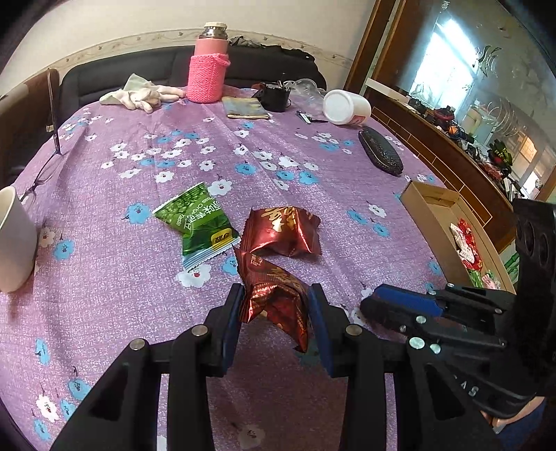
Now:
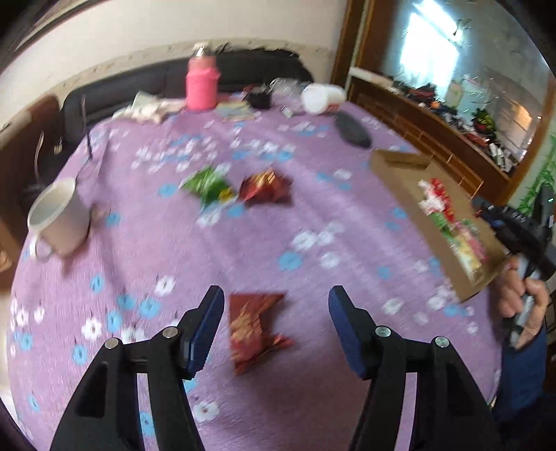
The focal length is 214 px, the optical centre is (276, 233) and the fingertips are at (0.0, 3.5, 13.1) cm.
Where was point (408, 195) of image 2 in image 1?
[447, 243]
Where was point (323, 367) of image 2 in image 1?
out of view
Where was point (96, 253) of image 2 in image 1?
[40, 302]
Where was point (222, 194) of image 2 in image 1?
[216, 236]
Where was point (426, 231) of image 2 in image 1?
[464, 293]
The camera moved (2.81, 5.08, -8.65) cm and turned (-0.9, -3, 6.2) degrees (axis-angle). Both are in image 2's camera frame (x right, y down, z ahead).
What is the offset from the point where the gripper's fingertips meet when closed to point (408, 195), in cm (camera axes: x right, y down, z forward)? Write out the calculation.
Same point in image 1: (447, 243)
Lens distortion: too large to triangulate
Estimated depth ≈ 27.9 cm
Right of the camera ≈ 20.1 cm
Down from the camera ≈ -5.9 cm
Offset = (right, down, depth) − fingertips = (20.1, -5.9, 27.9) − (0.0, 3.5, 13.1) = (20.1, -9.4, 14.8) cm
If I closed now, would that point be between the fingertips? no
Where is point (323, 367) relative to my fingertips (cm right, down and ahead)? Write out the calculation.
Same point in image 1: out of view, so can't triangulate
Estimated depth ≈ 15.2 cm
Right of the camera ≈ 3.9 cm
Down from the camera ≈ 11.4 cm
Offset = (right, down, depth) − fingertips = (3.9, 11.4, 15.2) − (0.0, 3.5, 13.1) = (3.9, 7.9, 2.1) cm
If I closed now, would that point be between the fingertips? no
